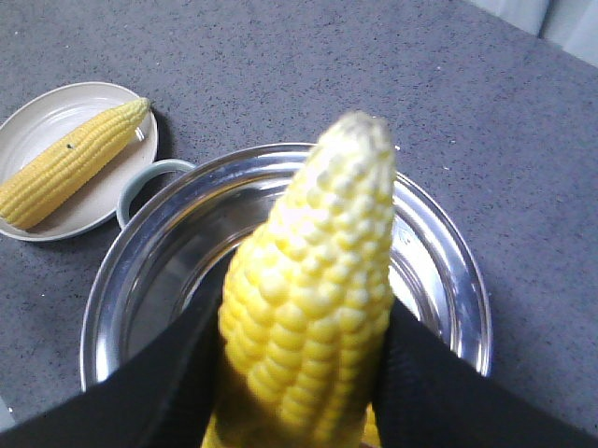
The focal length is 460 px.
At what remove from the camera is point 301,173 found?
0.098 metres

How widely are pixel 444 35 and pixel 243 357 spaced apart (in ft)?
1.789

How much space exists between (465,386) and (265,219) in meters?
0.291

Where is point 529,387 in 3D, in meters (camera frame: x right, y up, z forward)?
(0.180, -0.142, 0.365)

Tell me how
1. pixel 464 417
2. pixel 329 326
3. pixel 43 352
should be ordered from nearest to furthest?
pixel 464 417 → pixel 329 326 → pixel 43 352

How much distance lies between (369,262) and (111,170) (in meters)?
0.461

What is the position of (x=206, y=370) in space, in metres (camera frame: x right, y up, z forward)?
(-0.019, -0.033, 0.095)

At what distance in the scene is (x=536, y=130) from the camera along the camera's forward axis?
476 millimetres

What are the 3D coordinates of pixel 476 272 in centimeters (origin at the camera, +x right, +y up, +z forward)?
(10.6, -3.9, 27.9)

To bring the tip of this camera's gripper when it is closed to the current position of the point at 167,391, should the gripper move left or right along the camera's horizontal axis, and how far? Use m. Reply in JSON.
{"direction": "left", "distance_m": 0.021}

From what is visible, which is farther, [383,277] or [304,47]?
[304,47]

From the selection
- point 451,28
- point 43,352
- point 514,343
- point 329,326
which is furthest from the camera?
point 451,28

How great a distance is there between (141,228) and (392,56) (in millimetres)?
369

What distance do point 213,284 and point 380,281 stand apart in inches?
11.23

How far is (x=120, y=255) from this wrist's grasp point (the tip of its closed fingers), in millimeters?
224

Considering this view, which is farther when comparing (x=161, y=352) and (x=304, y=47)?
(x=304, y=47)

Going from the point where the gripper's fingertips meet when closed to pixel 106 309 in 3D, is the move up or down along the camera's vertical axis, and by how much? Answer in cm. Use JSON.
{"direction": "down", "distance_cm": 3.5}

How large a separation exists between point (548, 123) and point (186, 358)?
49.5cm

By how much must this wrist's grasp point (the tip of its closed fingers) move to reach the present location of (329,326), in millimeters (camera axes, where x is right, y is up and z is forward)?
(6, 6, -26)

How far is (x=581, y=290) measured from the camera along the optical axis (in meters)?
0.397

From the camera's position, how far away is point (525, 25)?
50.8cm

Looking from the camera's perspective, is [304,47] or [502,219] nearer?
[502,219]

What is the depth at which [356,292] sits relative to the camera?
9.5 cm

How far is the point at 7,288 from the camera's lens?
17.93 inches

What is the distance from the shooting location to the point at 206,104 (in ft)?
1.775

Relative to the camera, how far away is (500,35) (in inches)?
21.26

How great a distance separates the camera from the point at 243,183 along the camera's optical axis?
0.337 m
